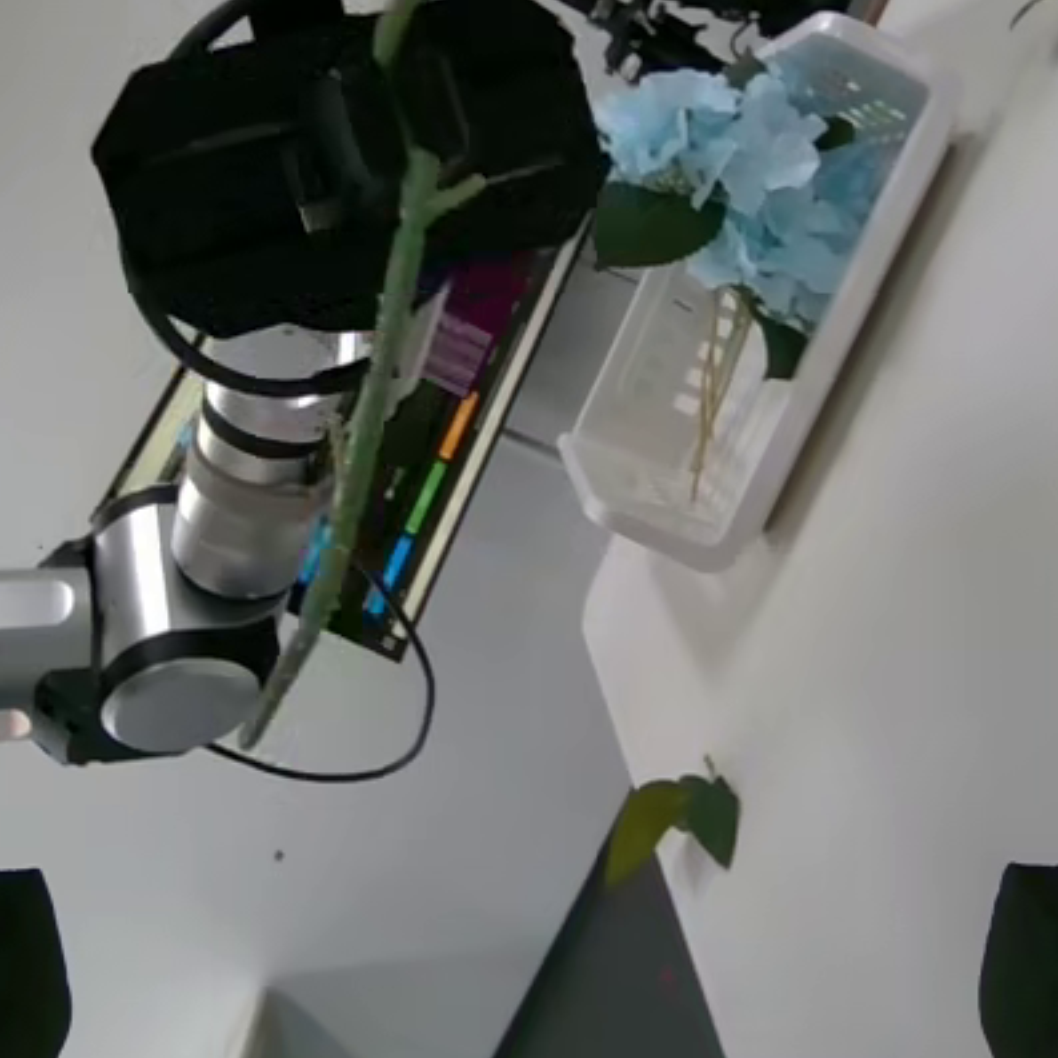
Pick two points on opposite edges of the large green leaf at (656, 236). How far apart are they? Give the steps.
Real size ≈ 4.9 cm
Edge pixels: (653, 264), (663, 192)
Apparent size = √((663 − 653)² + (264 − 192)²) = 73 px
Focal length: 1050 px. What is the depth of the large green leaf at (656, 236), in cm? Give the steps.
Distance = focal length × real size ÷ apparent size = 1050 × 4.9 ÷ 73 = 70.5 cm
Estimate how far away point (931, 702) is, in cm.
46.1
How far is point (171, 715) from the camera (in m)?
0.517
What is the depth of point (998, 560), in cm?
45.7
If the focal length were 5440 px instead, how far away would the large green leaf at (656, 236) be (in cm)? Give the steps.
Distance = focal length × real size ÷ apparent size = 5440 × 4.9 ÷ 73 = 365.2 cm
